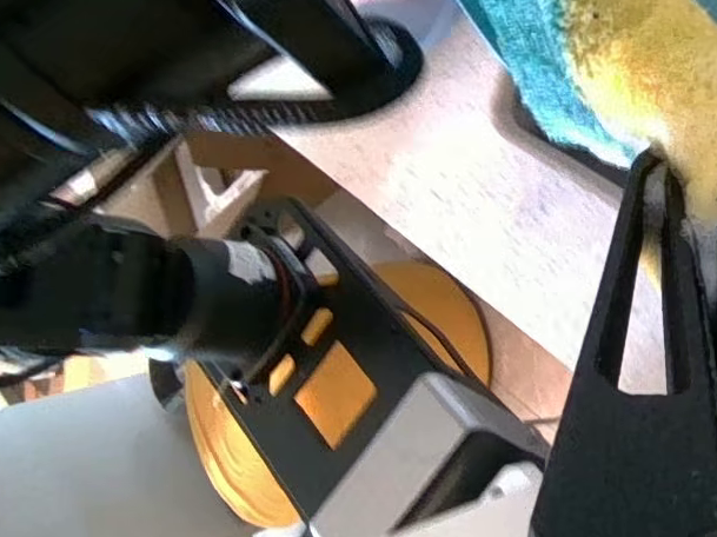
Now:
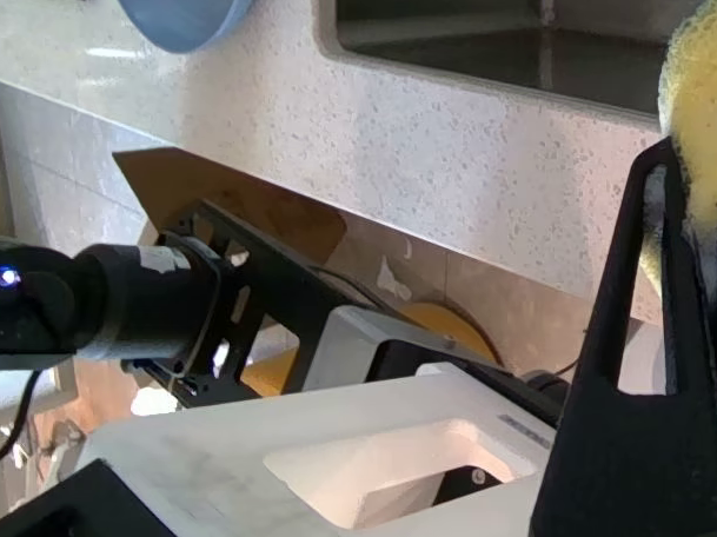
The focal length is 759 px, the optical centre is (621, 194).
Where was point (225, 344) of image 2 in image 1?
[289, 361]
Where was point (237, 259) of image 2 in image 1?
[323, 278]
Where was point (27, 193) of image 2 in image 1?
hidden
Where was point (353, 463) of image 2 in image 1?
out of view
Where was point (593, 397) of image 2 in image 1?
on the gripper
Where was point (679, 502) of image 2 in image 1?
on the gripper
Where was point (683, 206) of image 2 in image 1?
on the gripper
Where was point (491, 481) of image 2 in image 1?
out of view
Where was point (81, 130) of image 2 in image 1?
out of view
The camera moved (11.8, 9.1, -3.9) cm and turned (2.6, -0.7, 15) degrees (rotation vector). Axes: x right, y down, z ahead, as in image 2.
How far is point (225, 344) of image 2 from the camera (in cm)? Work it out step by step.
Same point in image 1: (289, 361)
Lens distortion: small
Without the rotation = (289, 361) rotated by (-2.6, 0.7, -15) degrees = (355, 476)
Shift in y = 476 - 344 = 132 px
Pixels from centre = 476 - 194 = 282 px
Depth = (focal length * move down - pixels from centre * move ahead) / shift = (759 * 9.1 - 282 * (-3.9)) / 132 = (6906.9 - (-1099.8)) / 132 = 8006.7 / 132 = 60.7 cm
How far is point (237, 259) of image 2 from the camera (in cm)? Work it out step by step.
Same point in image 1: (323, 278)
Lens distortion: small
Without the rotation = (323, 278) rotated by (-2.6, 0.7, -15) degrees = (368, 386)
Shift in x = 368 - 237 = 131 px
Pixels from centre = 368 - 621 = -253 px
Depth = (focal length * move right - pixels from centre * move ahead) / shift = (759 * 11.8 - (-253) * (-3.9)) / 131 = (8956.2 - 986.7) / 131 = 7969.5 / 131 = 60.8 cm
